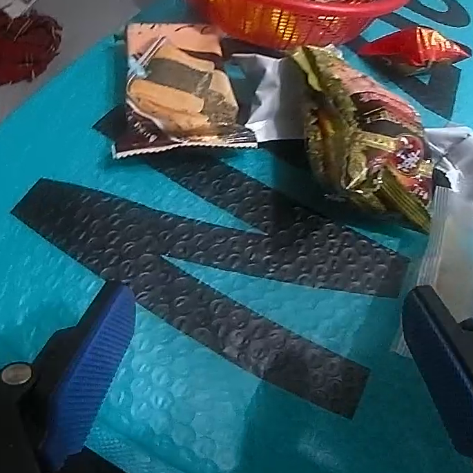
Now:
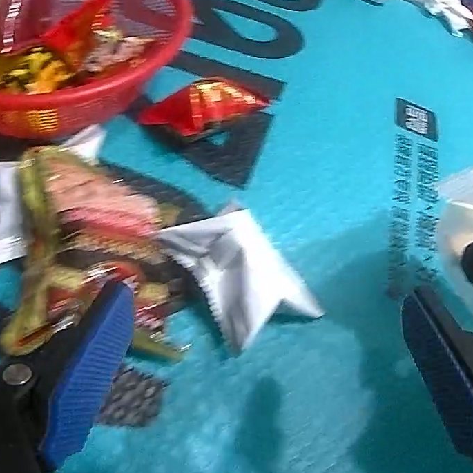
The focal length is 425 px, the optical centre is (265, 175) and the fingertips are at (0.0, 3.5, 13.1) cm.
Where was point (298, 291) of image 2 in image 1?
out of view
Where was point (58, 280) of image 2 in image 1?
[373, 143]
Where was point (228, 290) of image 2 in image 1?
[465, 184]
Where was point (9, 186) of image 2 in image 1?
[275, 74]
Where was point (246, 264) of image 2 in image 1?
out of view
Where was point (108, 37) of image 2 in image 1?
out of view
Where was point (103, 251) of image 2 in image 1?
[402, 125]
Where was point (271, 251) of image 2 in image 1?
out of view
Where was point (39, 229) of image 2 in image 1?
[325, 109]
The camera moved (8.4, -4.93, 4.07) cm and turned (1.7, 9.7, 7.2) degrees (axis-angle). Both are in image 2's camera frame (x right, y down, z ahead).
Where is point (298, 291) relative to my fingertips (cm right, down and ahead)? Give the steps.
Same point in image 1: out of view, so can't triangulate
Estimated depth ~ 19.1 cm
Right of the camera ~ 1.5 cm
Down from the camera ~ 5.4 cm
Offset = (right, down, depth) - fingertips = (1.5, 5.4, 19.1) - (0.0, 3.5, 13.1) = (1.5, 1.9, 6.0) cm
If I closed now, would that point be between the fingertips? no
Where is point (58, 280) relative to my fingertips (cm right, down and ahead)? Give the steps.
Same point in image 1: (373, 143)
Lens distortion: too large to triangulate
Estimated depth ~ 13.4 cm
Right of the camera ~ -7.3 cm
Down from the camera ~ 3.7 cm
Offset = (right, down, depth) - fingertips = (-7.3, 3.7, 13.4) - (0.0, 3.5, 13.1) = (-7.3, 0.2, 0.3) cm
If I closed now, would that point be between the fingertips? no
